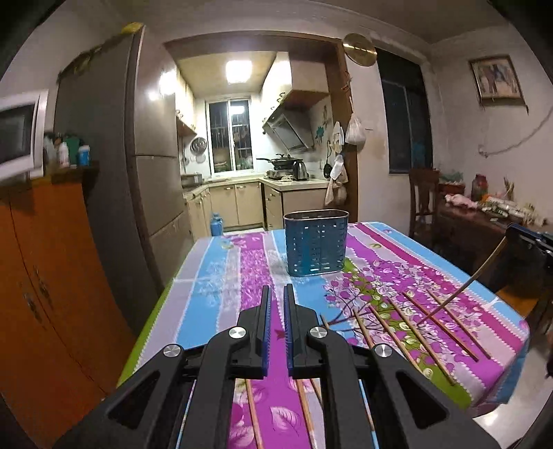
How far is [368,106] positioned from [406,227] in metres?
1.249

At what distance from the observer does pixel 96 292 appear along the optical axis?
645 millimetres

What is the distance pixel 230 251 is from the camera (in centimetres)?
68.7

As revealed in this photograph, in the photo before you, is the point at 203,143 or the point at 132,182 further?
the point at 203,143

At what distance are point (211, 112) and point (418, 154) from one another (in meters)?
3.290

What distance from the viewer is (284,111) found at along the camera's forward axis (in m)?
2.207

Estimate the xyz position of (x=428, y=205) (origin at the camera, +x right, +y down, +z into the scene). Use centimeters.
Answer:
(157.0, -31.0, 177.4)

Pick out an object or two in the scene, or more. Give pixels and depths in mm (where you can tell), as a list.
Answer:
- tall fridge (152, 166): 852 mm
- orange cabinet (41, 262)
- chair (423, 200): 1776 mm
- blue perforated utensil holder (315, 241): 487 mm
- flowered tablecloth (214, 297): 451 mm

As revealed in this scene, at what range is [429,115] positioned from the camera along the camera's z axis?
1703 millimetres

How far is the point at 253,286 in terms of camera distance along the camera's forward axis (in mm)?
484

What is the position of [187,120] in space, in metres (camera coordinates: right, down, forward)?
(-1.198, -1.553, 2.394)

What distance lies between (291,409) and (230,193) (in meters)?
3.194

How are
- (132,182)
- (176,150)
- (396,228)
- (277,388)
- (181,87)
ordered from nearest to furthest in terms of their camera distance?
(277,388) < (132,182) < (176,150) < (396,228) < (181,87)

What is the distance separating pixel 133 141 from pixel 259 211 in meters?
2.684

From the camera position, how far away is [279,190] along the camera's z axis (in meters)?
1.878

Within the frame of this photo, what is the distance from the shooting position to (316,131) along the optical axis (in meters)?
2.200

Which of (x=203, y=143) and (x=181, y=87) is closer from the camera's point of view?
(x=181, y=87)

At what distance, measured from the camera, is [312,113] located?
216.3cm
